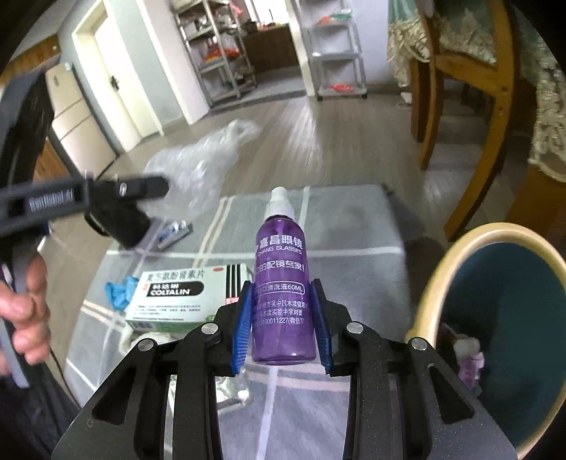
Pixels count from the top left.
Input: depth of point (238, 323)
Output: 0.083 meters
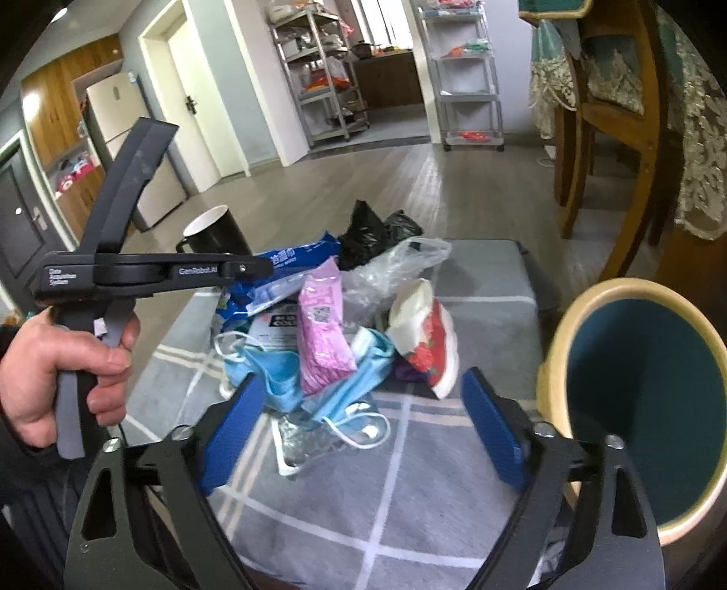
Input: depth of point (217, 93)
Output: 1.529 meters
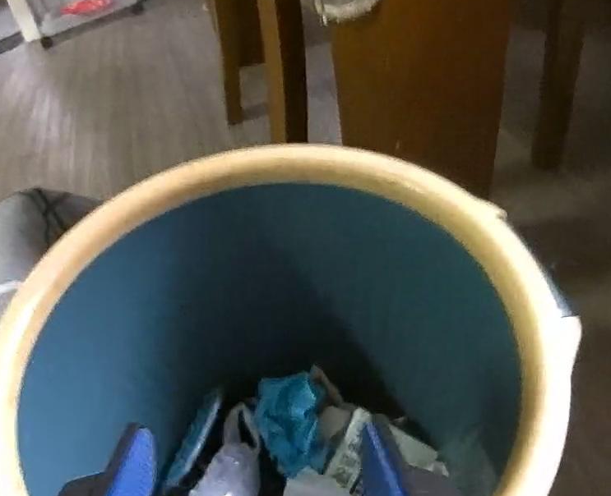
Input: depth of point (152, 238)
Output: 0.284 meters
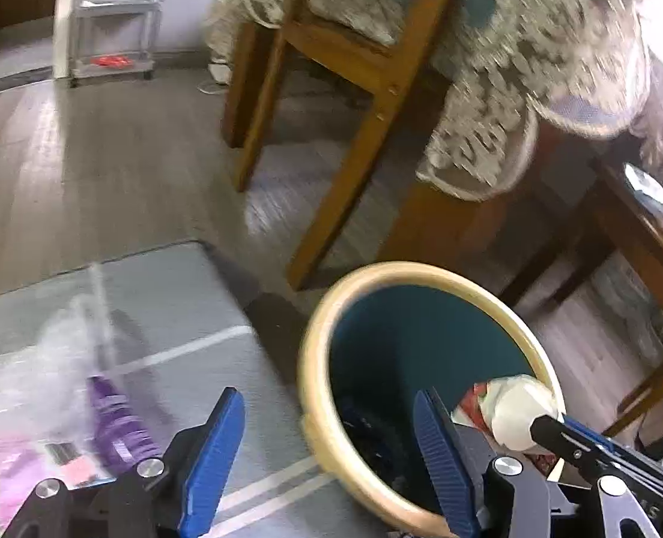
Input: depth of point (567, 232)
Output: 0.576 meters
